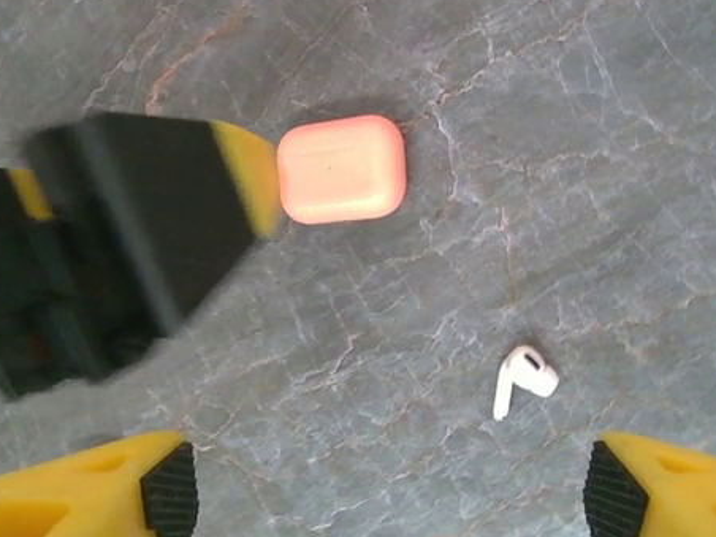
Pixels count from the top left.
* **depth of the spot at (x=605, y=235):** 9.6 inches.
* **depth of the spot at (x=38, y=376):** 6.2 inches.
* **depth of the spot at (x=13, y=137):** 14.6 inches.
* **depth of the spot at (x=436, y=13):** 10.5 inches.
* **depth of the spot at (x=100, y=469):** 3.2 inches.
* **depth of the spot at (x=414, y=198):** 10.8 inches.
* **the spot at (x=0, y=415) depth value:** 15.1 inches.
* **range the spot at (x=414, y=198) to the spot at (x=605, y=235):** 3.2 inches.
